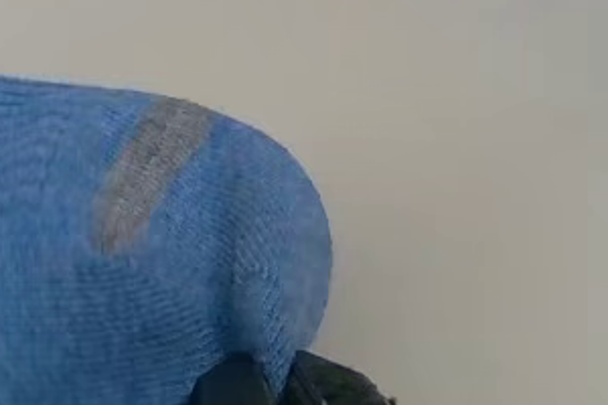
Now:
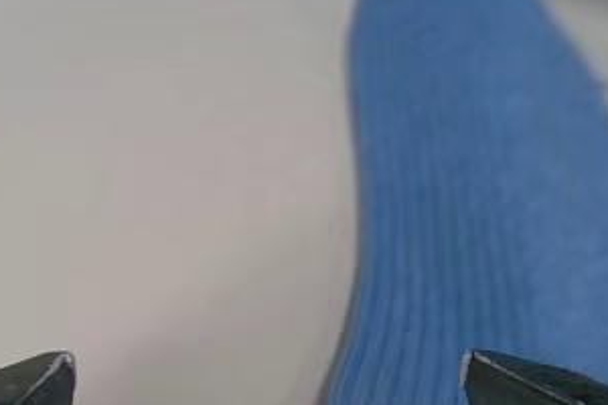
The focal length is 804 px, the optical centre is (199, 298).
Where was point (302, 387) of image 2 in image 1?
out of view
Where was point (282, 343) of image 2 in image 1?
out of view
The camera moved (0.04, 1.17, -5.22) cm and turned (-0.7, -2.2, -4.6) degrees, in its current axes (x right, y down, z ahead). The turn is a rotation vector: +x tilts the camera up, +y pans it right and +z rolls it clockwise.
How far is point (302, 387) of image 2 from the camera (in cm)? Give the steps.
Same point in image 1: out of view, so can't triangulate
Depth by eye ≈ 15.0 cm
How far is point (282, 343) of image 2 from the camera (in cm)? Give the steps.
Same point in image 1: out of view, so can't triangulate
Depth by eye ≈ 15.4 cm
